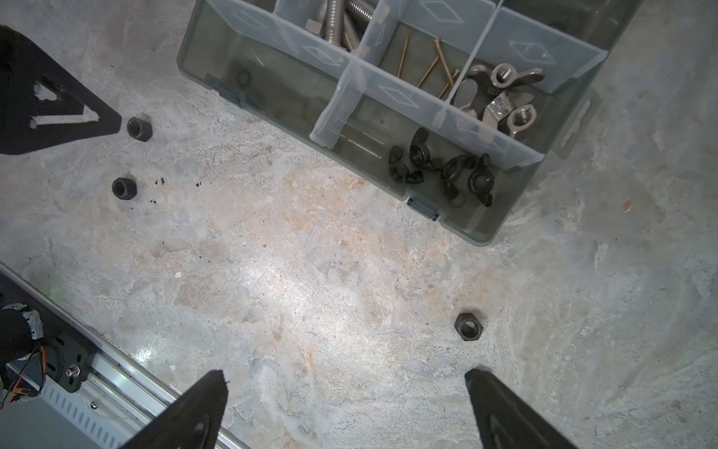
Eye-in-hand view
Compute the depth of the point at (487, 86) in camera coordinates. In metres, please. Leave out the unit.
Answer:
0.208
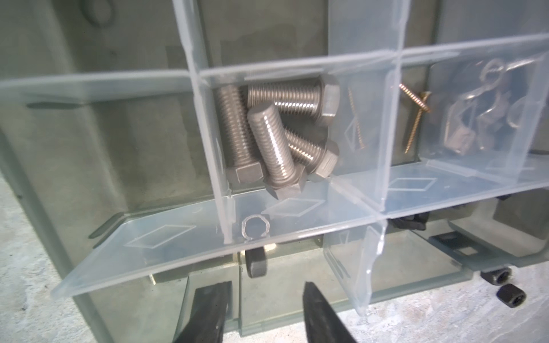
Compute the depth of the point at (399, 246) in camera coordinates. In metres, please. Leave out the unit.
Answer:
0.158
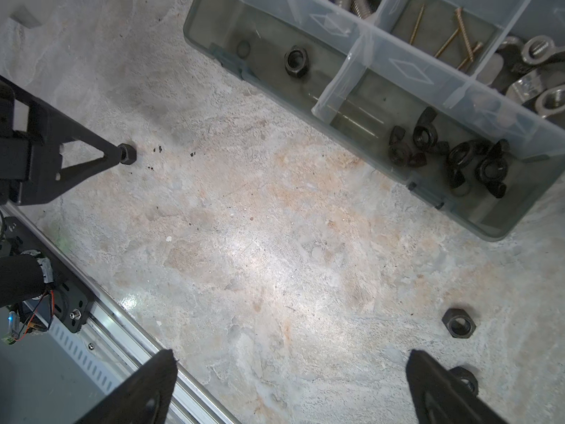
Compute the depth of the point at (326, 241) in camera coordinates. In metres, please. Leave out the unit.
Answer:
0.240
